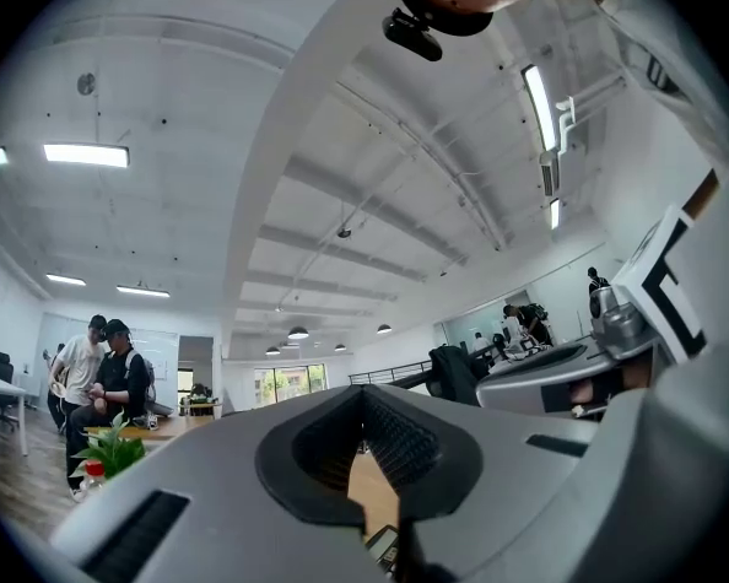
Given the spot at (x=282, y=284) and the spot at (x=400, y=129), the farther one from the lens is the spot at (x=282, y=284).
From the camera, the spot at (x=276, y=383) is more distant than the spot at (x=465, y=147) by 401 cm.
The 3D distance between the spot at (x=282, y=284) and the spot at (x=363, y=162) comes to 358 cm.
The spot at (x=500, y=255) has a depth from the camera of 491 cm.
